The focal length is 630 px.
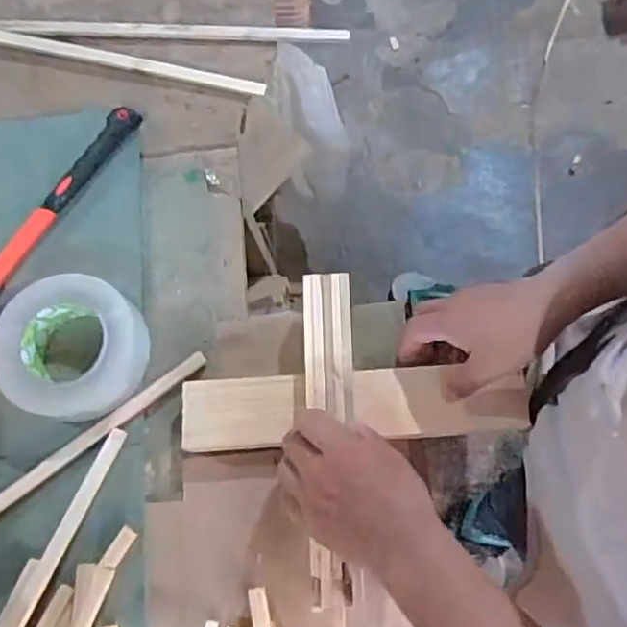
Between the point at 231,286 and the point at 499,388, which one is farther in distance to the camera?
the point at 231,286

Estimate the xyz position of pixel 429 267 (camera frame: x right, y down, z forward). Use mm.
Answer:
(272, -108, 1456)

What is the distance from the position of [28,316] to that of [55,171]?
0.23 metres

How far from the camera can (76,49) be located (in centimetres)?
73.8

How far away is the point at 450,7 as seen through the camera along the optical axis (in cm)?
164.1

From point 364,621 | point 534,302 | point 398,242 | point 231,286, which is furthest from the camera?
point 398,242

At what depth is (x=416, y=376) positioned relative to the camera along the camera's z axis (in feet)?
1.88

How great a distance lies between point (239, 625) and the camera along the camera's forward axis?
546 millimetres

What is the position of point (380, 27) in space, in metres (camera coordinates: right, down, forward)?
(0.181, -0.768, 1.667)

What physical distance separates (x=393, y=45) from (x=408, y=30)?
0.06 metres

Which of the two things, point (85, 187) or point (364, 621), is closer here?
point (364, 621)

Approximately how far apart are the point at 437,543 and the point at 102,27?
0.68 metres

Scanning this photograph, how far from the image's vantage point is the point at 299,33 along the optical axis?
729 mm

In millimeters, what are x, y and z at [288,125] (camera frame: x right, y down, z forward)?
(-47, -361, 1201)

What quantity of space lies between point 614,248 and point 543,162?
3.783 feet

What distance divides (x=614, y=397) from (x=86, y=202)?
0.55m

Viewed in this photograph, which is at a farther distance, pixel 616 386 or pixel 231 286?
pixel 231 286

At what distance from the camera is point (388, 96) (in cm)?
161.3

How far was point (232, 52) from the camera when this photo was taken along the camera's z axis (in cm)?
72.6

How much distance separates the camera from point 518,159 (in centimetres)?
150.8

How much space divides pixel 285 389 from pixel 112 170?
31.4cm

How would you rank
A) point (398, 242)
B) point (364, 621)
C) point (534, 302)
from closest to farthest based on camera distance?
point (534, 302) → point (364, 621) → point (398, 242)

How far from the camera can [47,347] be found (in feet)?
2.07
